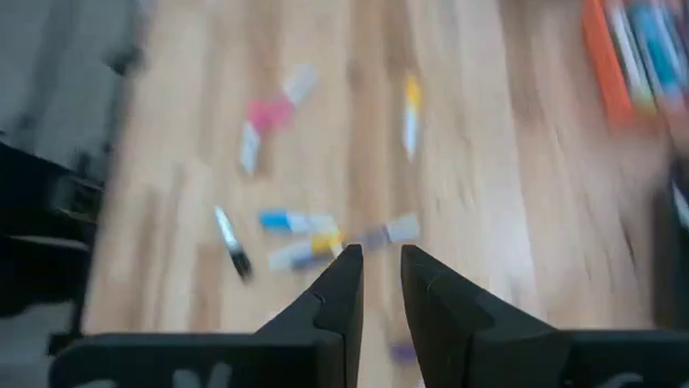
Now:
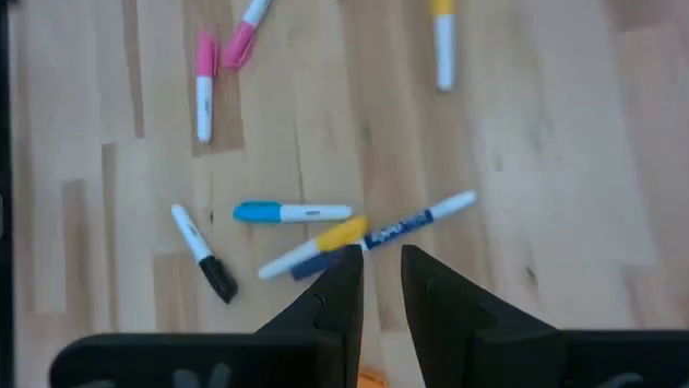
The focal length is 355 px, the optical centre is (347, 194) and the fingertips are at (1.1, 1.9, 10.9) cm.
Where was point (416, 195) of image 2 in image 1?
[381, 218]
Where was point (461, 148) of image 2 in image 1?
[414, 191]
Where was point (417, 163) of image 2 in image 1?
[384, 198]
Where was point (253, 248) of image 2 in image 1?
[267, 244]
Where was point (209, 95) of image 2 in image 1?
[256, 140]
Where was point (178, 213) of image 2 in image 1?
[219, 212]
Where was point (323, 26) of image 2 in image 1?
[336, 105]
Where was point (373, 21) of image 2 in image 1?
[369, 105]
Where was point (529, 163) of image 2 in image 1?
[456, 206]
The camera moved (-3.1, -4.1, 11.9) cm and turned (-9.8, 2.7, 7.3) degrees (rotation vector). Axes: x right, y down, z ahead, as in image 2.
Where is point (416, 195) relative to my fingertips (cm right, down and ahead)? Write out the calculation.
Same point in image 1: (381, 218)
Lens distortion: small
With the camera's turn undone = (381, 218) rotated by (9.8, -2.7, -7.3) degrees = (363, 154)
Shift in x = 363 - 416 = -53 px
Pixels from centre = 363 - 347 = 16 px
Depth = (focal length * move right - pixels from centre * move ahead) / shift = (355 * (-3.1) - 16 * 11.9) / (-53) = (-1100.5 - 190.4) / (-53) = -1290.9 / (-53) = 24.4 cm
Right of the camera = (x - centre x) * depth / focal length = (416 - 347) * 24.4 / 355 = 4.7 cm
Down from the camera = (y - centre y) * depth / focal length = (195 - 194) * 24.4 / 355 = 0.1 cm
Offset = (right, down, depth) - fingertips = (4.7, 0.1, 24.4) - (1.1, 1.9, 10.9) = (3.6, -1.8, 13.5) cm
Would the fingertips close on that exact spot? no
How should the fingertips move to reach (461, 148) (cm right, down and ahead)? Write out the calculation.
Same point in image 1: (414, 191)
Lens distortion: small
With the camera's turn undone = (414, 191) rotated by (9.8, -2.7, -7.3) degrees = (393, 122)
Shift in x = 393 - 461 = -68 px
Pixels from centre = 393 - 347 = 46 px
Depth = (focal length * move right - pixels from centre * move ahead) / shift = (355 * (-3.1) - 46 * 11.9) / (-68) = (-1100.5 - 547.4) / (-68) = -1647.9 / (-68) = 24.2 cm
Right of the camera = (x - centre x) * depth / focal length = (461 - 347) * 24.2 / 355 = 7.8 cm
Down from the camera = (y - centre y) * depth / focal length = (148 - 194) * 24.2 / 355 = -3.1 cm
Offset = (right, down, depth) - fingertips = (7.8, -3.1, 24.2) - (1.1, 1.9, 10.9) = (6.7, -5.0, 13.3) cm
Would the fingertips close on that exact spot? no
